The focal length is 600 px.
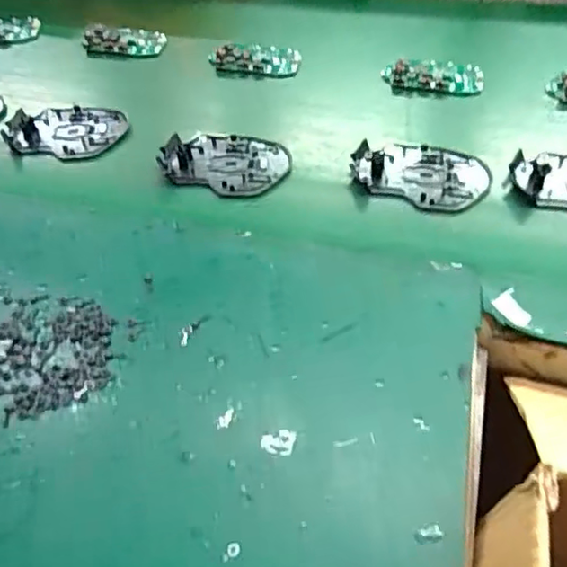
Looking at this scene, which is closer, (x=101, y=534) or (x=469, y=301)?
(x=101, y=534)

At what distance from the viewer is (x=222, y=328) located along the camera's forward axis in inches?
17.47

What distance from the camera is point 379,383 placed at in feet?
1.379

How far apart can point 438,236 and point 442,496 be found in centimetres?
19.8

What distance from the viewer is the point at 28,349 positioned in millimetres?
443

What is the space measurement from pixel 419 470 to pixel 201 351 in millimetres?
163

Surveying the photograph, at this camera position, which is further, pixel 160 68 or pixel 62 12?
pixel 62 12

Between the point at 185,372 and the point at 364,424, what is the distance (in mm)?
126

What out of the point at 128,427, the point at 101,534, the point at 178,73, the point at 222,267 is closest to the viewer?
the point at 101,534

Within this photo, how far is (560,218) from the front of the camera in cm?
49.2

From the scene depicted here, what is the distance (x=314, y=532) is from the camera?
14.59 inches

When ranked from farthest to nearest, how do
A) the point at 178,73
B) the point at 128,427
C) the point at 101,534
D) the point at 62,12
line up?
1. the point at 62,12
2. the point at 178,73
3. the point at 128,427
4. the point at 101,534

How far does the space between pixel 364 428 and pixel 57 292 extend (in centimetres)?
25.1

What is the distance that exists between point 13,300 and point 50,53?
35.9 cm

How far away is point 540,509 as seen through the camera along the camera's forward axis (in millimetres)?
299

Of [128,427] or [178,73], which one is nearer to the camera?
[128,427]

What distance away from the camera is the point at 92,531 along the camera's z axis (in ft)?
1.221

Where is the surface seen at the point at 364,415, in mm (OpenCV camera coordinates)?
(53, 85, 409)

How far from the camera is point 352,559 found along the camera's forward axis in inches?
14.25

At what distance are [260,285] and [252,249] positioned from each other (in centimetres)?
3.5

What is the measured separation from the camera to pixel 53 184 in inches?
21.69

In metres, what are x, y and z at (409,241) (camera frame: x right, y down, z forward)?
(0.100, -0.035, 0.483)

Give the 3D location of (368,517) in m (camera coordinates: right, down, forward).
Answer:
(0.050, 0.136, 0.375)
